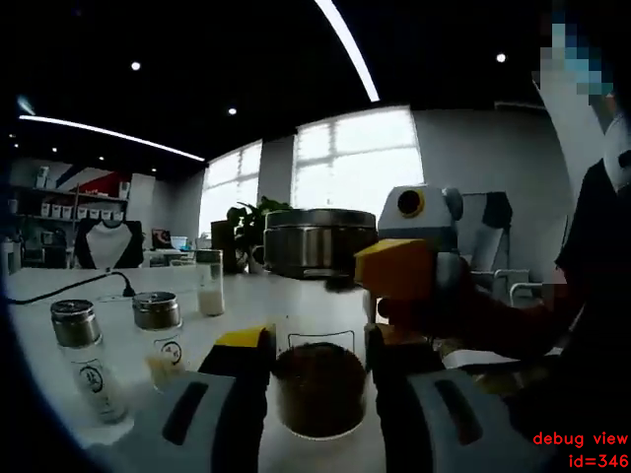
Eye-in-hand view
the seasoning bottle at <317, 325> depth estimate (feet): 0.3
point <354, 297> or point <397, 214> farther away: point <397, 214>
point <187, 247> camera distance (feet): 9.6
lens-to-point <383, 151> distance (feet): 7.6
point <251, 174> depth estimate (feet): 10.5
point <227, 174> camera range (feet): 11.4
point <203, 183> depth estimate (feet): 12.2
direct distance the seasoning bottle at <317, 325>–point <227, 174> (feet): 13.1
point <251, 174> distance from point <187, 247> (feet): 5.4
